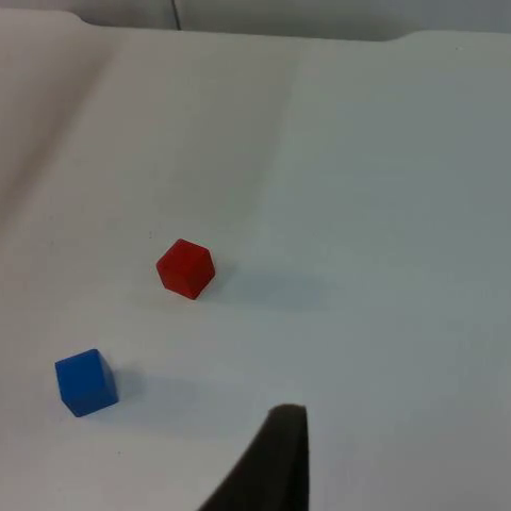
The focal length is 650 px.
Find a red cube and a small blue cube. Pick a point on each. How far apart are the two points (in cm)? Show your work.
Red cube: at (185, 269), depth ≈ 47.7 cm
Small blue cube: at (86, 381), depth ≈ 41.6 cm
Difference across the image ≈ 8.6 cm
Depth difference = 47.7 - 41.6 = 6.1 cm
Distance = sqrt(difference across the image^2 + depth difference^2) = sqrt(8.6^2 + 6.1^2) = 10.5 cm
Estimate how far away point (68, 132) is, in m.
0.630
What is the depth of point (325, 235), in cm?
53.3
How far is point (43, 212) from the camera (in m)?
0.561
